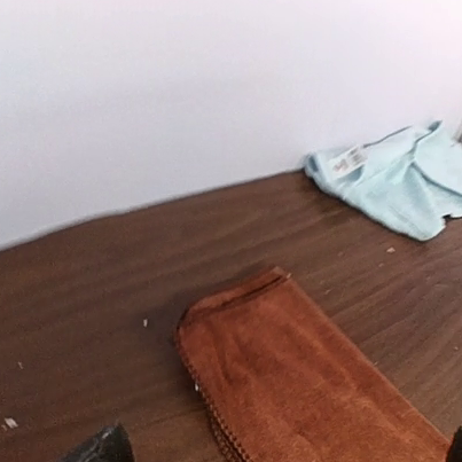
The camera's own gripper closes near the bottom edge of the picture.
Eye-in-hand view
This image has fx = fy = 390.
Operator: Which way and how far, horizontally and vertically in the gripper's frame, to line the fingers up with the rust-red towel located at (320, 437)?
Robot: right: 22 millimeters; down: 141 millimeters
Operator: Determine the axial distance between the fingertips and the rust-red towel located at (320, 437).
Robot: 117 millimeters
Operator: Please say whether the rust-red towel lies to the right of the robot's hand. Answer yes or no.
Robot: yes
